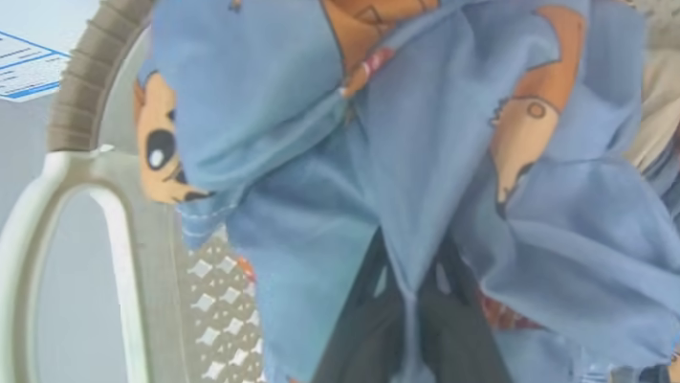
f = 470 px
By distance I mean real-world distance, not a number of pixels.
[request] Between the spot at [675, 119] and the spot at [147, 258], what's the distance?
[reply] Approx. 0.209 metres
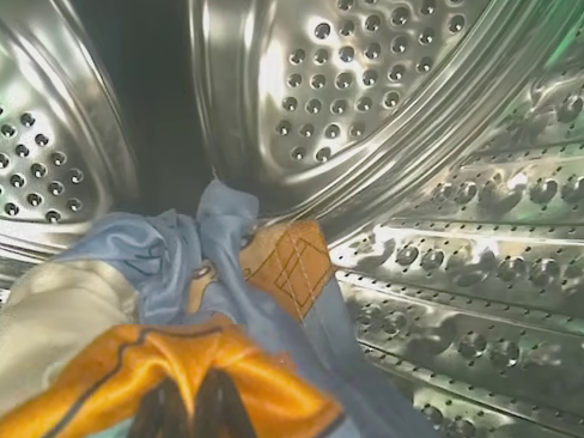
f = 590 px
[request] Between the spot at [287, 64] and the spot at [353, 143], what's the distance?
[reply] Approx. 0.060 metres
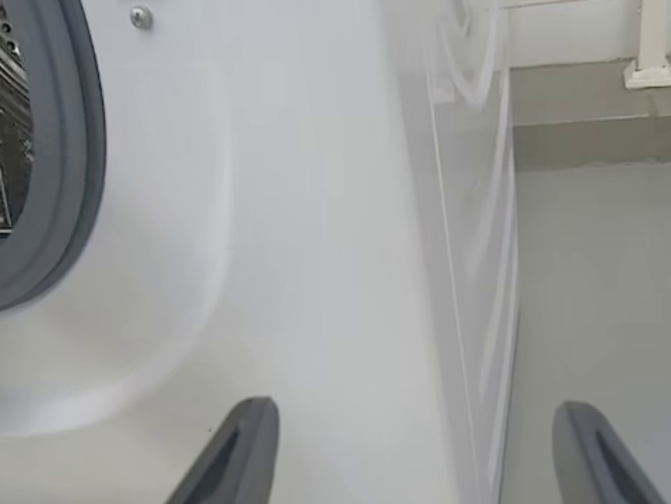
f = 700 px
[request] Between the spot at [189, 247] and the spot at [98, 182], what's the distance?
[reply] Approx. 0.050 metres
